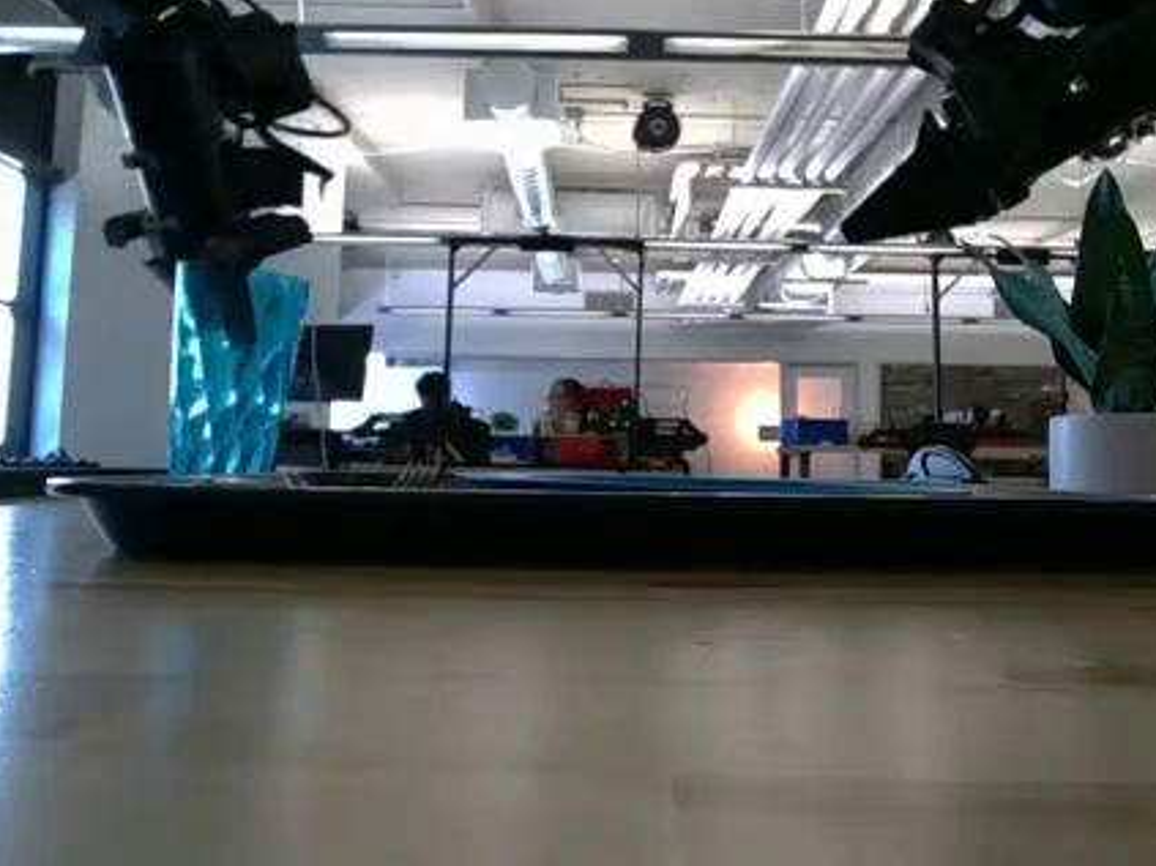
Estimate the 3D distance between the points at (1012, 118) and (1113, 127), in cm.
8.8
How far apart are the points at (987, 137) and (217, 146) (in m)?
0.48
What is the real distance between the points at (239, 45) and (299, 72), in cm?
4.7
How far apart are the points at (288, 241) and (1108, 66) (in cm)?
48.6
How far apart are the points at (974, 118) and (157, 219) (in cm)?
51.5
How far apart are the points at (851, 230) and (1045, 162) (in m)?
0.10
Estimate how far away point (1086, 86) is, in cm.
45.9
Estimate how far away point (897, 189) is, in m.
0.49
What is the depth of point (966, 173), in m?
0.46
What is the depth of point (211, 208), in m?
0.61
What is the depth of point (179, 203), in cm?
59.6
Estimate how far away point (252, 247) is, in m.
0.56
